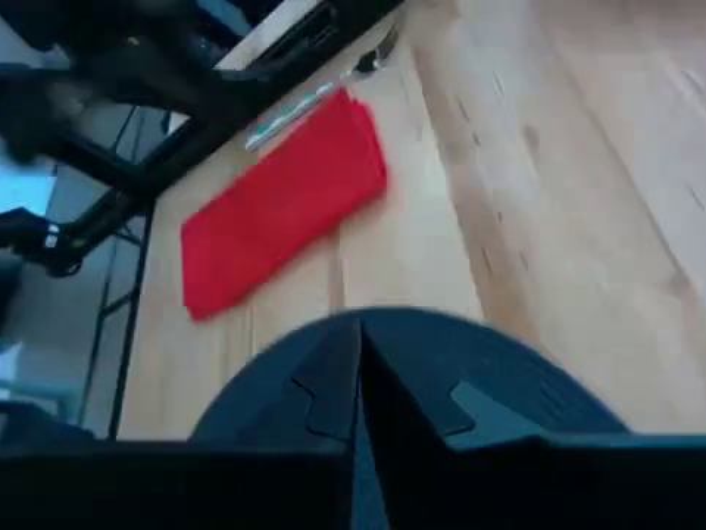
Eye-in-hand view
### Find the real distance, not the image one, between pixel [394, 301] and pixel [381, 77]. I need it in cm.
21.0 cm.

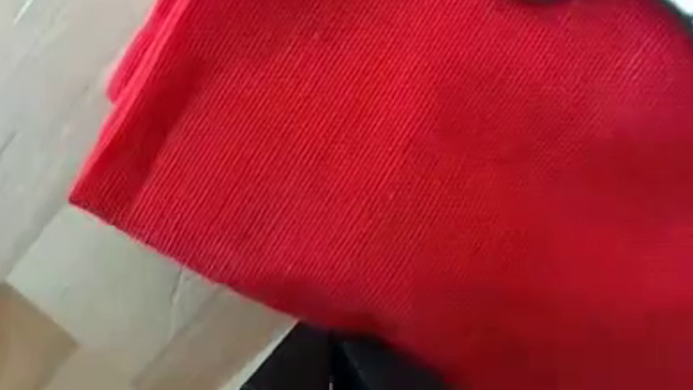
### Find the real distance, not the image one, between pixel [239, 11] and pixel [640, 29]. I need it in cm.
6.1 cm.

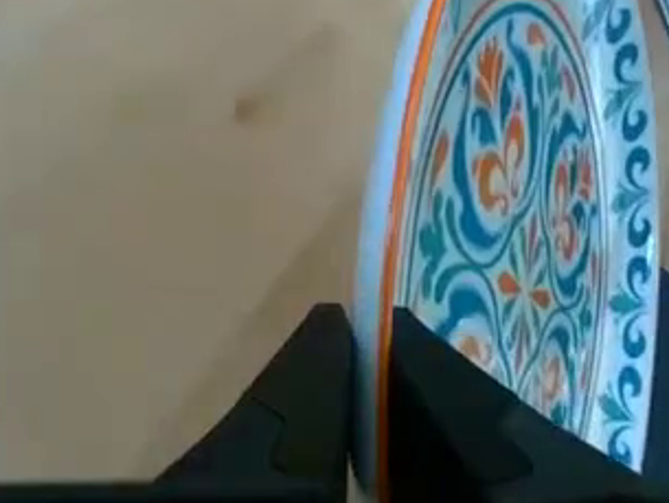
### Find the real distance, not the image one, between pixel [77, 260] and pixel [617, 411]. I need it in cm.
15.1 cm.

